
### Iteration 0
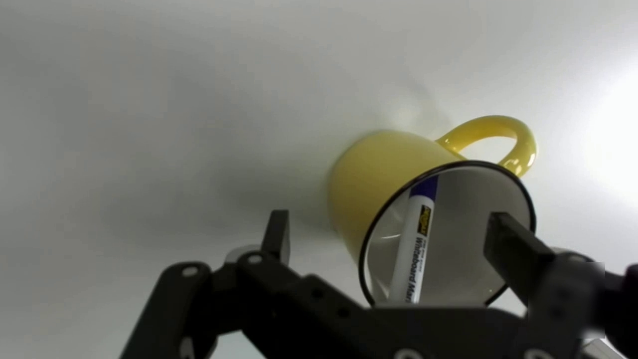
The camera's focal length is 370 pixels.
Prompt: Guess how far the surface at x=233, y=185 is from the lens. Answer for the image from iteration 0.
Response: 9.3 inches


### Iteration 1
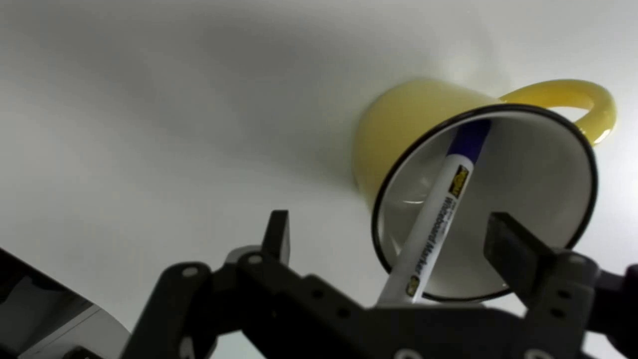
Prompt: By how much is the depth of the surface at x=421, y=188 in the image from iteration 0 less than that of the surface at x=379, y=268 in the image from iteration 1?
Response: 2.8 inches

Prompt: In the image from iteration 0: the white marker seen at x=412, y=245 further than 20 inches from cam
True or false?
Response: False

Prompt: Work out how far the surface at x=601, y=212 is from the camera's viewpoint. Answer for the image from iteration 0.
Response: 13.0 inches

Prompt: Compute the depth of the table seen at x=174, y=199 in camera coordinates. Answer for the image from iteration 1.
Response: 9.2 inches

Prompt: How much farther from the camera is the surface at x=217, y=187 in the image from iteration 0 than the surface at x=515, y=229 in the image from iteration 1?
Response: 3.7 inches

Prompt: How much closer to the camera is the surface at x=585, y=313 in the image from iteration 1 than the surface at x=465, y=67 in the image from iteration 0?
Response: 6.3 inches

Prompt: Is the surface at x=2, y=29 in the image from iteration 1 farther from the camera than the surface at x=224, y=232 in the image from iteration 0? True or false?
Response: False

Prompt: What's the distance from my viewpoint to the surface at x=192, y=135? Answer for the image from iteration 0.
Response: 8.6 inches

